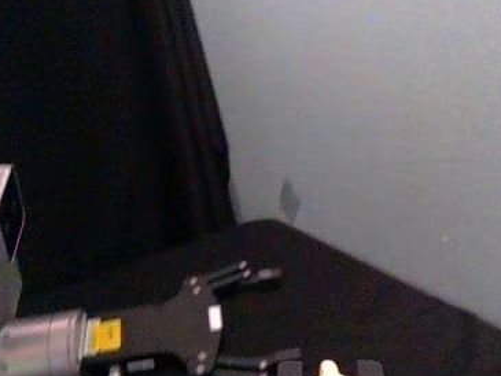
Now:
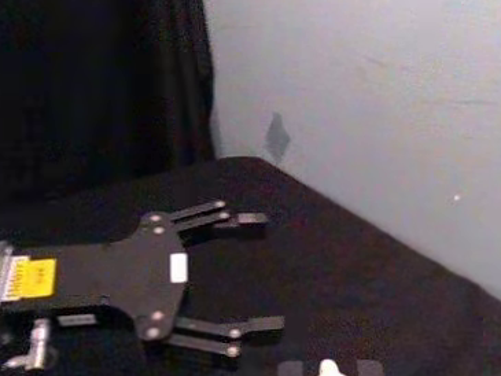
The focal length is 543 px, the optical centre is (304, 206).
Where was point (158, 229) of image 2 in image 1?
[196, 289]
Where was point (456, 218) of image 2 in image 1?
[448, 257]
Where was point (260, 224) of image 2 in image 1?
[276, 278]
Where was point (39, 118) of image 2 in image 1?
[78, 203]
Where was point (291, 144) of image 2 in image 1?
[302, 205]
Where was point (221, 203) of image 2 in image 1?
[244, 263]
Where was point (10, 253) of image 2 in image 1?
[86, 317]
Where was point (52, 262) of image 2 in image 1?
[118, 321]
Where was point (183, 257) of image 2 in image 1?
[217, 309]
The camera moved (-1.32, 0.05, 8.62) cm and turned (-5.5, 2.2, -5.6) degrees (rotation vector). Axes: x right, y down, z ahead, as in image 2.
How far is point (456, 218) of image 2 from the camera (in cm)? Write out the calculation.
Match in image 1: (448, 257)
Lens distortion: small
Corrected for the turn = (448, 257) rotated by (5.5, -2.2, 5.6) degrees = (422, 217)
Shift in x = 422 - 456 = -34 px
Pixels from centre = 422 - 304 = 118 px
Depth = (focal length × move right - pixels from centre × move ahead) / shift = (543 × (-1.32) - 118 × 8.62) / (-34) = (-716.76 - 1017.16) / (-34) = -1733.92 / (-34) = 51.0 cm
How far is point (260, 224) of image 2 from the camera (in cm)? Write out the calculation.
Match in image 1: (276, 278)
Lens distortion: small
Corrected for the turn = (276, 278) rotated by (5.5, -2.2, 5.6) degrees = (251, 222)
Shift in x = 251 - 260 = -9 px, too small to triangulate
Depth by eye ≈ 33.9 cm
